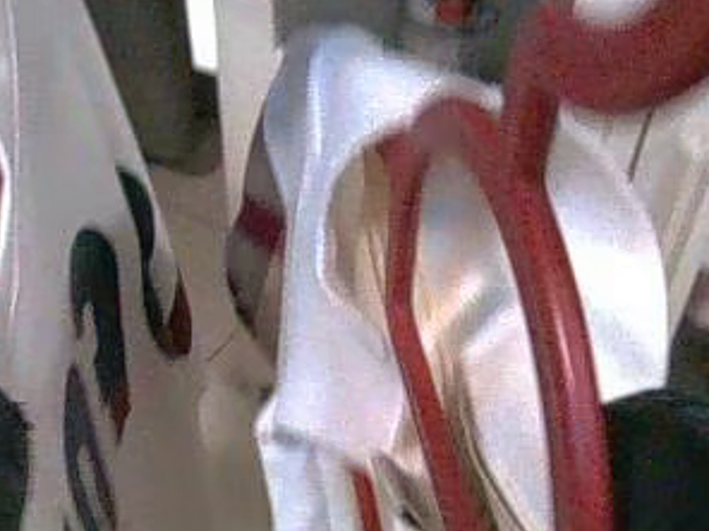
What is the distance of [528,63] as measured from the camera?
9.9 centimetres

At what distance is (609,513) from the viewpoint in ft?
0.297

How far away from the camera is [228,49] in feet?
2.570

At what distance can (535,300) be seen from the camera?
98 mm

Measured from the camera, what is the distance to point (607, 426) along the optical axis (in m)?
0.094

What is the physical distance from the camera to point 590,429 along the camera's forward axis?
9.2 cm

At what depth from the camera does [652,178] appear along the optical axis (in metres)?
0.624

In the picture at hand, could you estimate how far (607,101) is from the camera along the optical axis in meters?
0.086
